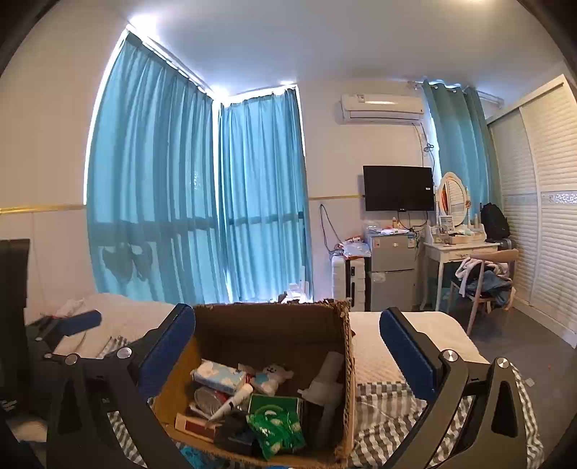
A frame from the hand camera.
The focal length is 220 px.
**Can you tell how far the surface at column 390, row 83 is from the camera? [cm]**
175 cm

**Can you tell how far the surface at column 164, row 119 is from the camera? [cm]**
129 cm

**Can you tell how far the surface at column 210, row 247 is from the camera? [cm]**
208 cm

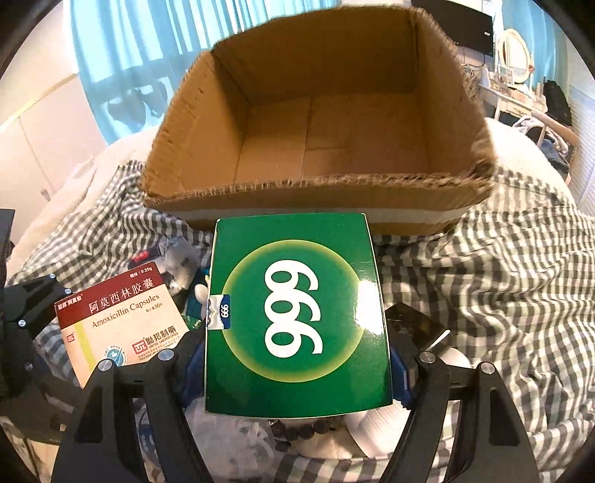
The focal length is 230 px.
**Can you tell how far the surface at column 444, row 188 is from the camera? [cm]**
10 cm

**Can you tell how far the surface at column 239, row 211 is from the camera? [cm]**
18 cm

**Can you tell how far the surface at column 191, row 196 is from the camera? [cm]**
16 cm

